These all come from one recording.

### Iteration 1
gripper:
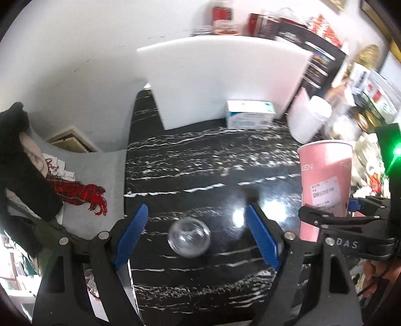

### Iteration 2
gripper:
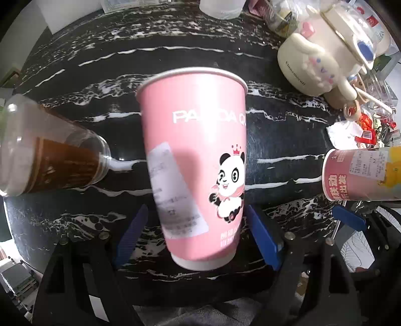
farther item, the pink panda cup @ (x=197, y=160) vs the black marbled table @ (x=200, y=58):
the black marbled table
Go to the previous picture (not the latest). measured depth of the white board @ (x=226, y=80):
0.302 meters
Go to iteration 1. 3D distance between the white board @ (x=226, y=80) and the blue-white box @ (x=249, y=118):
0.116 meters
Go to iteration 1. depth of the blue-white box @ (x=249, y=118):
0.364 meters
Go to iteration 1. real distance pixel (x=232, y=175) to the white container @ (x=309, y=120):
0.248 meters
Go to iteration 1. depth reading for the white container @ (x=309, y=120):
0.302 meters
